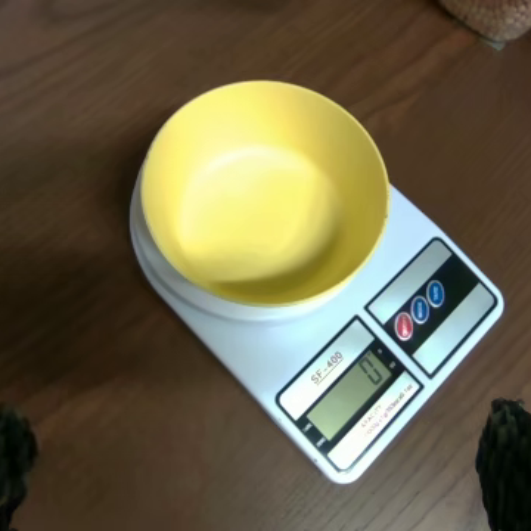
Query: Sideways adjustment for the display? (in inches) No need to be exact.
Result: Right 2 inches.
